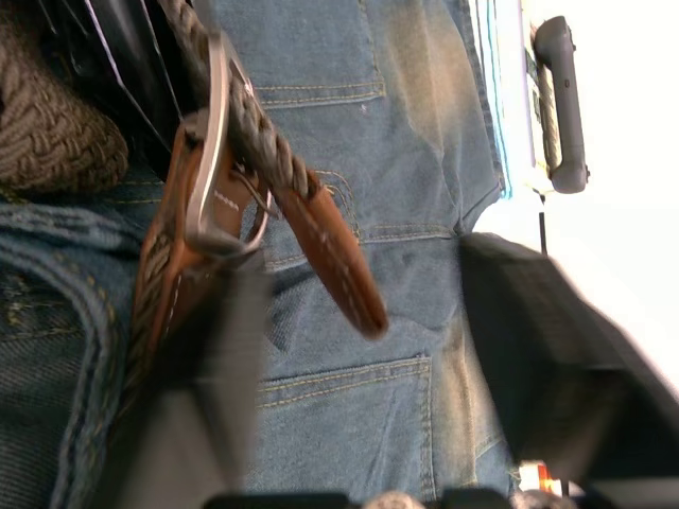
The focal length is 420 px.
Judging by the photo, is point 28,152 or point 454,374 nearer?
point 28,152

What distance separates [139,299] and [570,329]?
0.257ft

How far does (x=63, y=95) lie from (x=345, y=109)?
6.39 inches

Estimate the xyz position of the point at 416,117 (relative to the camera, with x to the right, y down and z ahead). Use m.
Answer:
(0.057, -0.098, 0.303)

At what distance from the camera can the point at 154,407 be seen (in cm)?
6.3

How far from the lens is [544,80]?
0.52 metres

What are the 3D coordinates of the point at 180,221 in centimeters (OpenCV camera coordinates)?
(-3.1, -0.6, 8.2)

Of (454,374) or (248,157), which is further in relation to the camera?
(454,374)

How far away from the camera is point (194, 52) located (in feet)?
0.28

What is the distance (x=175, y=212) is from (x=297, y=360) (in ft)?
0.36

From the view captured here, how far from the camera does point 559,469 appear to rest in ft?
0.23

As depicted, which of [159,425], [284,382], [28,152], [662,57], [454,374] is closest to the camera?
[159,425]

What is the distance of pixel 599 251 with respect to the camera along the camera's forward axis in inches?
22.62

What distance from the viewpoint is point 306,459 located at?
0.592ft

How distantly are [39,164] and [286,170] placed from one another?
52 millimetres

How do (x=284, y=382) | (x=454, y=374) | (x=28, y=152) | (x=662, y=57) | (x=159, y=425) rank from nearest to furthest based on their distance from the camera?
1. (x=159, y=425)
2. (x=28, y=152)
3. (x=284, y=382)
4. (x=454, y=374)
5. (x=662, y=57)

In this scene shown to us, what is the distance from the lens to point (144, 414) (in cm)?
6.3

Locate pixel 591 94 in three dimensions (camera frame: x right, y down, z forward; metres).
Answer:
(0.363, -0.225, 0.591)

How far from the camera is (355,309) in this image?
9.6 centimetres

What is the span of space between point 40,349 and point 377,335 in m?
0.08

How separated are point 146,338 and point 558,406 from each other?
75mm

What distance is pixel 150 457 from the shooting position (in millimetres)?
60
